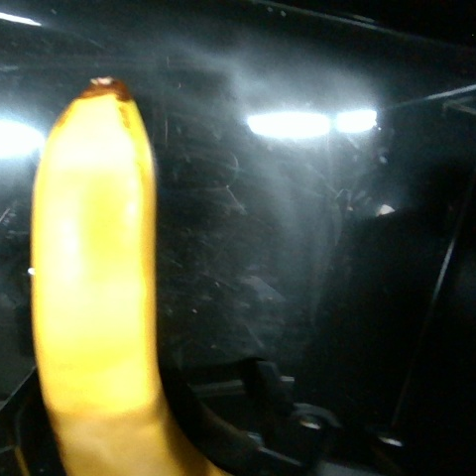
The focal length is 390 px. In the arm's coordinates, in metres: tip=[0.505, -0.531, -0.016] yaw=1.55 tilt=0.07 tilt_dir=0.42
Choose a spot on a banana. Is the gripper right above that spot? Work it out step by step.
Banana: pixel (115, 428)
Where the gripper would land: (157, 387)
Gap right in the picture ~ -0.009 m
Gap up in the picture ~ 0.018 m, after correcting for the viewing angle (in raw pixels, the point is below the landing spot)
Picture right, in the arm's axes = (cos(yaw), sin(yaw)) = (cos(1.55), sin(1.55)) = (0.021, 1.000)
Picture up, in the arm's axes = (-sin(yaw), cos(yaw)) = (-1.000, 0.021)
Move = gap right * picture right + gap up * picture up = -0.009 * (0.021, 1.000) + 0.018 * (-1.000, 0.021) = (-0.018, -0.009) m
Target = tip + move = (0.505, -0.531) + (-0.018, -0.009) = (0.487, -0.540) m
Distance to move = sqrt((-0.018)**2 + (-0.009)**2) = 0.02012 m
Lined up (within 0.02 m)? 0.02012 >= 0.02, so no
